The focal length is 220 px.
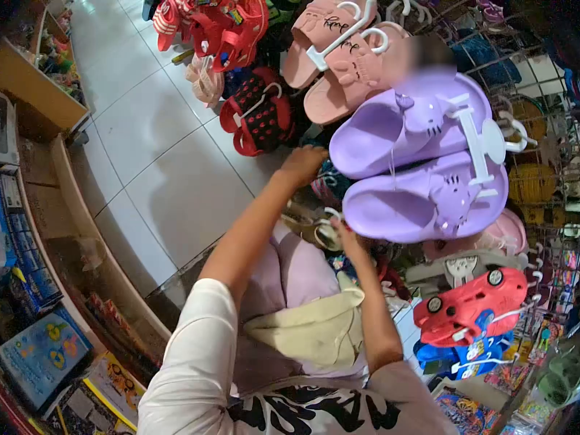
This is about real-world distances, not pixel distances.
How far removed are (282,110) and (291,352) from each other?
1.580ft

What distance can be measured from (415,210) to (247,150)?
501 mm

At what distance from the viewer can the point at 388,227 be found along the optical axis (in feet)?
0.918

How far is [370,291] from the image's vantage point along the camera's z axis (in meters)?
0.374

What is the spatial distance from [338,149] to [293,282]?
0.745 feet

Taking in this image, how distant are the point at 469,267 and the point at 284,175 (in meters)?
0.318

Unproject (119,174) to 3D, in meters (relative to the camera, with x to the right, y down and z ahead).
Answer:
(-0.717, -0.186, 0.723)

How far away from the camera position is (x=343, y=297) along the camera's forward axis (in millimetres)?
359

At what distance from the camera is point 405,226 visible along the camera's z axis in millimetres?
268

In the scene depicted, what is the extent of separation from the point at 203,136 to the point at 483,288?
0.926 m

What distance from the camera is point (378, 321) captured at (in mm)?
347

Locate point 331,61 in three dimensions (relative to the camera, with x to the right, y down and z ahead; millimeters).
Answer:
(54, -201, 231)

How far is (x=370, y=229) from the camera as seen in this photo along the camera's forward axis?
29.3cm

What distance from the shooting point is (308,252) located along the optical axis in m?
0.379

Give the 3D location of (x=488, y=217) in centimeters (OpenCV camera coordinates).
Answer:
(24.6, -0.3, 19.3)

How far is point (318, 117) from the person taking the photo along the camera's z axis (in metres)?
0.352

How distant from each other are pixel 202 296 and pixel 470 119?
0.351 metres

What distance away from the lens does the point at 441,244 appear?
35.0 cm
